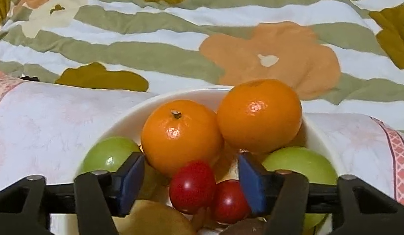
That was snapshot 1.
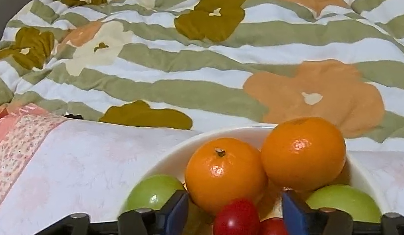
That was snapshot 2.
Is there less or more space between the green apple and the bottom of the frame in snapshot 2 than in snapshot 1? Less.
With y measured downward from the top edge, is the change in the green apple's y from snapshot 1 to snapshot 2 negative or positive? Positive.
